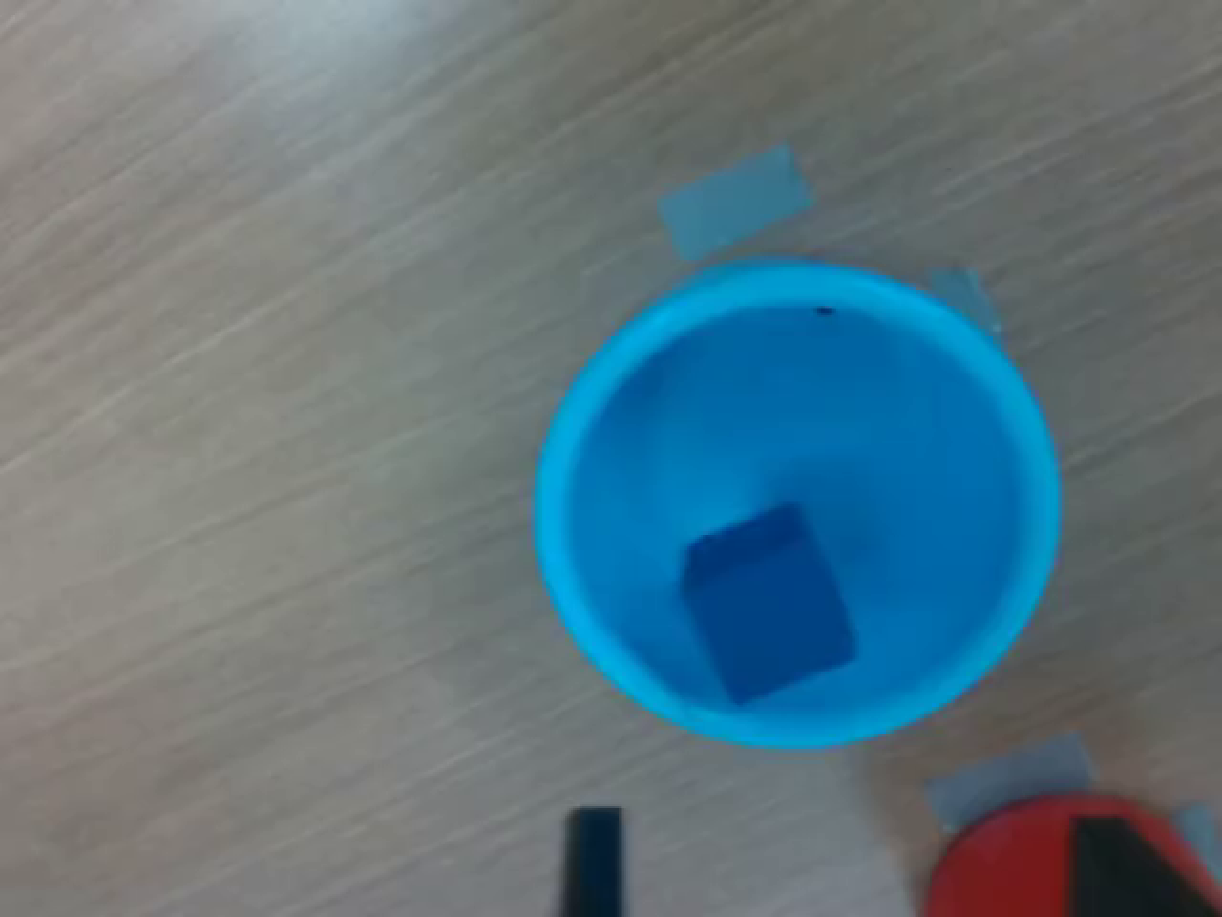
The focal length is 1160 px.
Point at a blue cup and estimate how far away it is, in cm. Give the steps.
Position in the image: (558, 516)
Edges: (531, 504), (1058, 504)
Size in the image = 1058 - 531 = 527 px
Real size ~ 10.0 cm
Depth = focal length * real size / size in the image = 1160 * 10.0 / 527 = 22.0 cm
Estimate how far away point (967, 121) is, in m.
0.270
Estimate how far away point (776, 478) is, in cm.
29.4
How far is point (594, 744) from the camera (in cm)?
32.9
